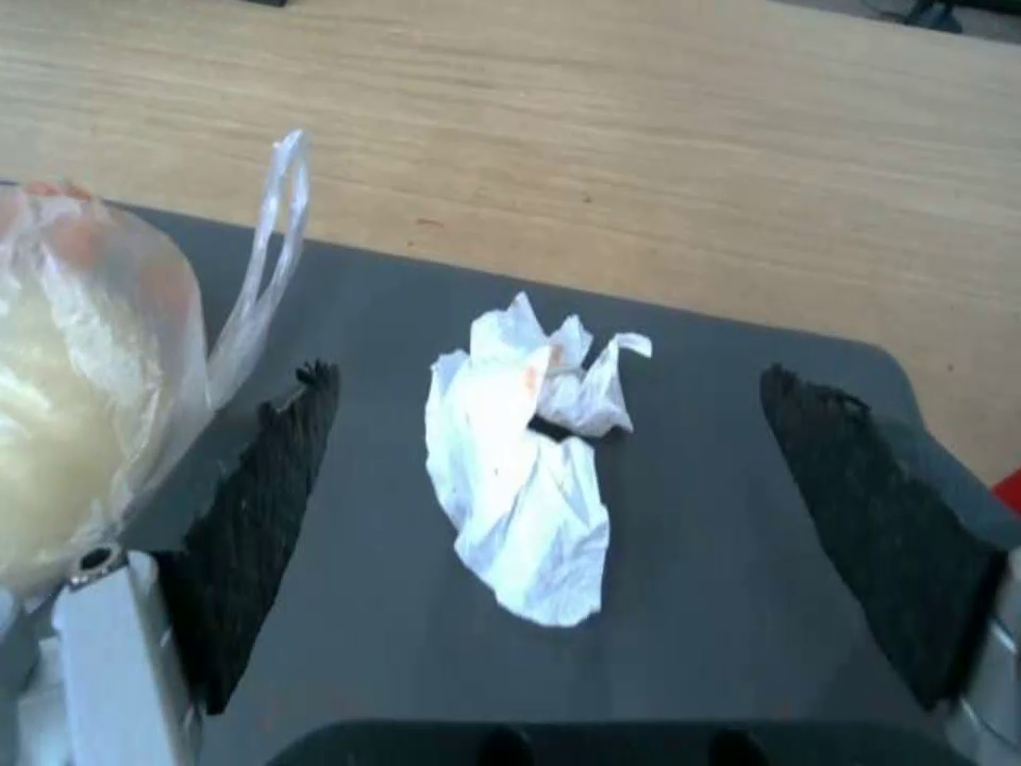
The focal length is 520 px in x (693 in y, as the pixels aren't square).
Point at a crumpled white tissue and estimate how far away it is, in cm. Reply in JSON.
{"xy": [528, 469], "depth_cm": 16.2}
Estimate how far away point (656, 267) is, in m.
0.24
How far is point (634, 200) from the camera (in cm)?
26.1
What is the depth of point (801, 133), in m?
0.30
